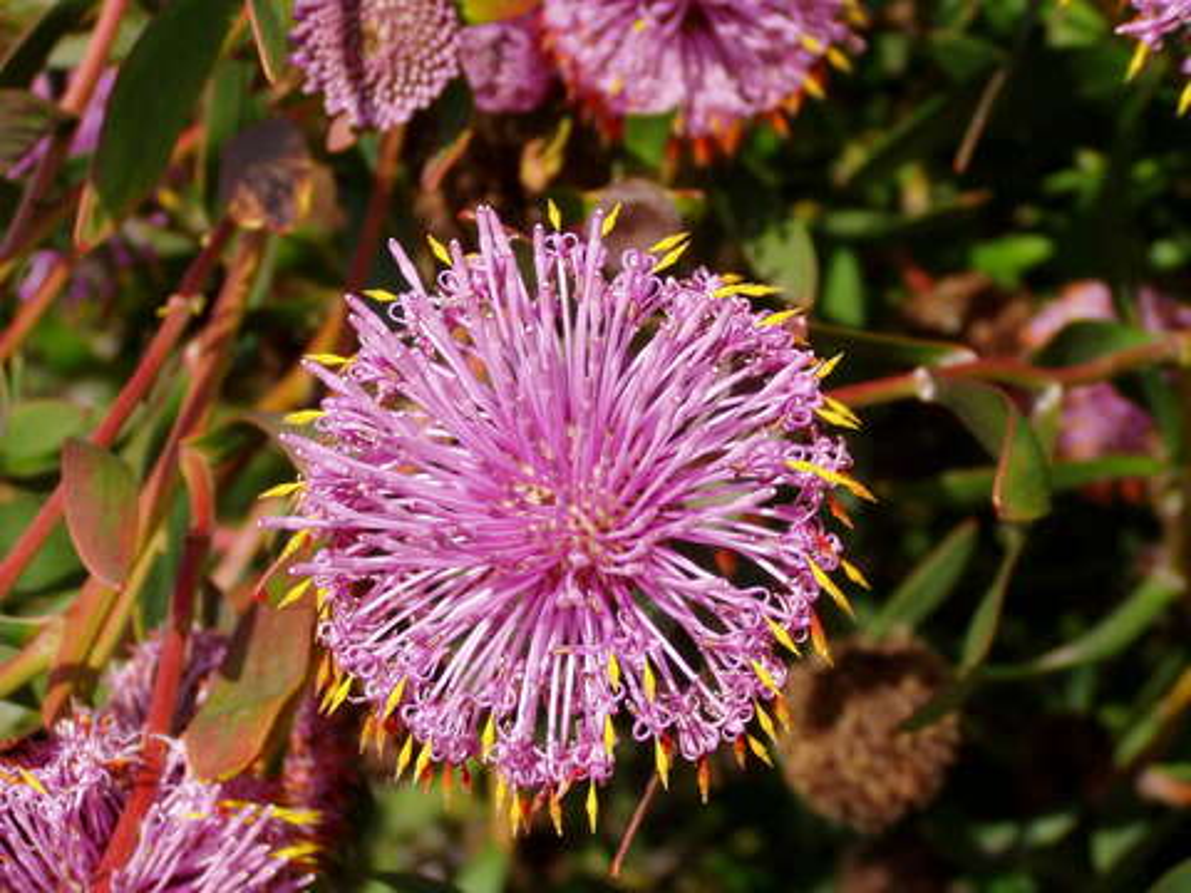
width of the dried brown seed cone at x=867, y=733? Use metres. 0.022 m
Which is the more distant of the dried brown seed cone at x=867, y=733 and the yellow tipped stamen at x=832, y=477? the dried brown seed cone
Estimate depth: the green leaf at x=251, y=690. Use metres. 0.238 m
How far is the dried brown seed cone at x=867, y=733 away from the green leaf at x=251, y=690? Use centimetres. 9.1 cm
